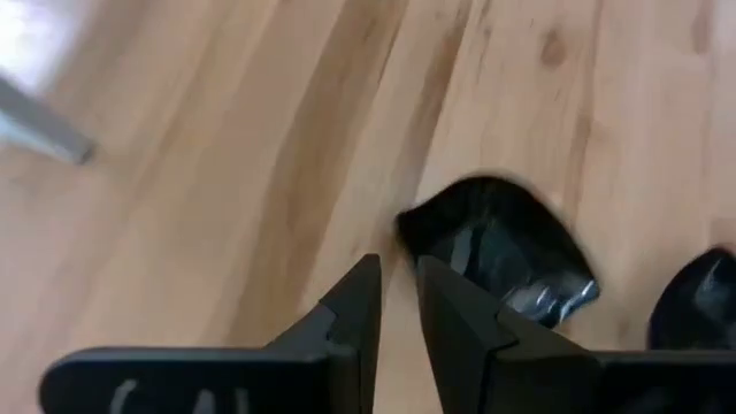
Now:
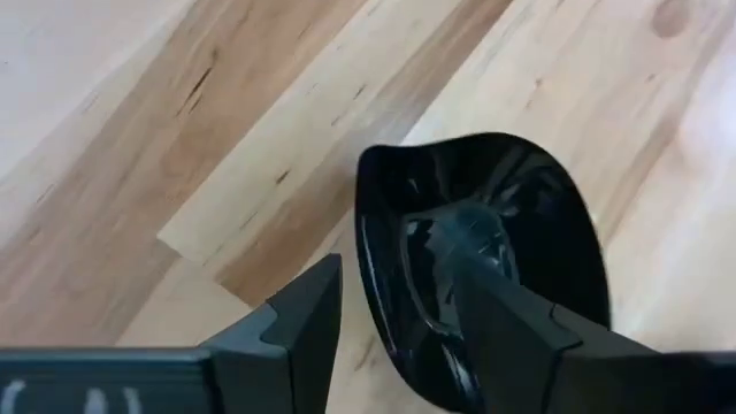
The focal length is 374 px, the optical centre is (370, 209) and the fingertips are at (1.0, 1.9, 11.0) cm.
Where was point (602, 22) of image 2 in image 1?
[511, 74]
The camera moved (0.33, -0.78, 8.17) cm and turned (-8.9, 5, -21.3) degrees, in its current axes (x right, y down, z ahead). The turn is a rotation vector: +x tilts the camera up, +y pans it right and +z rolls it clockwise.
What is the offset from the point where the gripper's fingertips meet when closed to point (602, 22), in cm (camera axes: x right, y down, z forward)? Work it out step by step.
In image 1: (511, 74)
Lens distortion: small
With the camera's turn undone = (511, 74) rotated by (8.9, -5, 21.3) degrees = (533, 69)
Disparity in x = 533 − 602 = -69 px
Pixels from centre = 533 − 370 = 163 px
Depth = (focal length × move right − pixels from centre × move ahead) ÷ disparity = (374 × 0.33 − 163 × 8.17) ÷ (-69) = (123.42 − 1331.71) ÷ (-69) = -1208.29 ÷ (-69) = 17.5 cm
Right of the camera ≈ 11.0 cm
Down from the camera ≈ -8.9 cm
From the fingertips = (right, down, depth) − fingertips = (11.0, -8.9, 17.5) − (1.0, 1.9, 11.0) = (10.0, -10.8, 6.5) cm
If I closed now, would that point be between the fingertips? no
